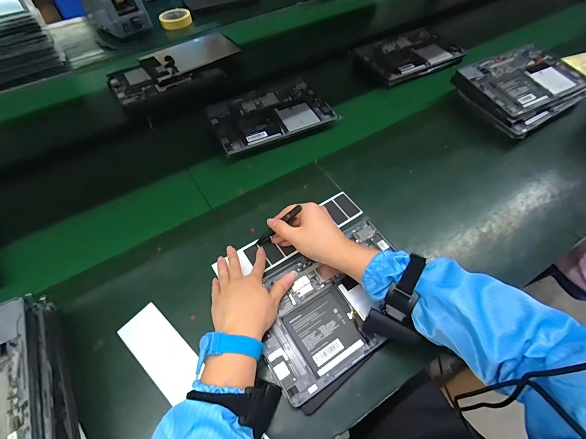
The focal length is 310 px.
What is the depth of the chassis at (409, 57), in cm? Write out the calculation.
Edges: (353, 50), (465, 54)
Physical span ≈ 28.7 cm
Apparent span = √((465 - 353)² + (54 - 50)²) = 112 px
Distance from the camera = focal length · physical span / apparent span = 310 · 28.7 / 112 = 79.4 cm
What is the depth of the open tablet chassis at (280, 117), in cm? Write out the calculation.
Edges: (215, 134), (322, 98)
Physical span ≈ 24.7 cm
Apparent span = √((322 - 215)² + (134 - 98)²) = 113 px
Distance from the camera = focal length · physical span / apparent span = 310 · 24.7 / 113 = 67.8 cm
